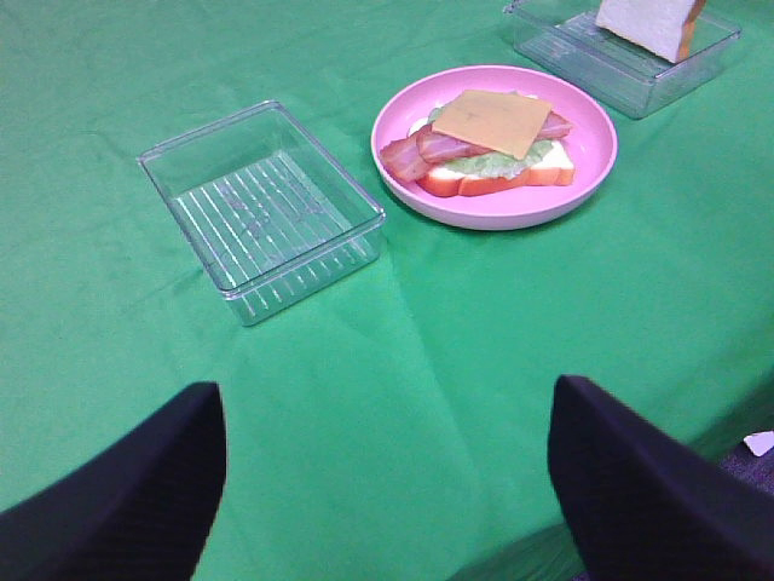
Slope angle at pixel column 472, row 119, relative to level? 5°.
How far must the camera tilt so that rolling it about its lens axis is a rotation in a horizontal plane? 38°.
